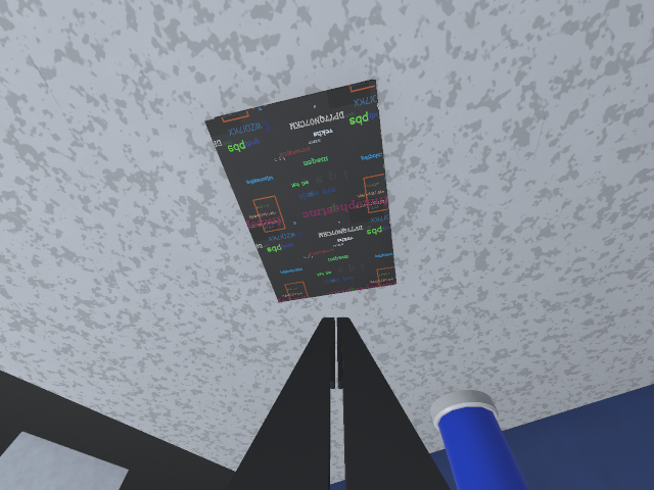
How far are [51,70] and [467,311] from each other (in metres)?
0.41

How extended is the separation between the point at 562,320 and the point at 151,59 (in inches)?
18.06

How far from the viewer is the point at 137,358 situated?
1.179ft

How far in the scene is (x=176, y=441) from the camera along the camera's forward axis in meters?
0.48

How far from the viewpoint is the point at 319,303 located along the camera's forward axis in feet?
1.00

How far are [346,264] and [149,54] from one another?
0.21m

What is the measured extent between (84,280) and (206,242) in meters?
0.15

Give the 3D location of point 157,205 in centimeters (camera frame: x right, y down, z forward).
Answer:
(-14.9, -3.5, 24.6)

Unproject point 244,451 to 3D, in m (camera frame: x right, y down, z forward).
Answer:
(-0.146, 0.368, 0.497)

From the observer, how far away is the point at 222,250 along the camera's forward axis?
10.64 inches

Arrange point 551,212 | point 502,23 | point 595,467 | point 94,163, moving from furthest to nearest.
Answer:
point 595,467 > point 551,212 > point 94,163 > point 502,23

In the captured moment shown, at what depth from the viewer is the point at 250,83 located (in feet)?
0.64

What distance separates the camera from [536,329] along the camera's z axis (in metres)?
0.33

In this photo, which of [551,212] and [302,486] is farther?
[551,212]

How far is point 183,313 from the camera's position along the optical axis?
0.32 metres

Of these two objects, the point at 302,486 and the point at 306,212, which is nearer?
the point at 302,486

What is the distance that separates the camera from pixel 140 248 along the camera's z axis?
0.27 meters
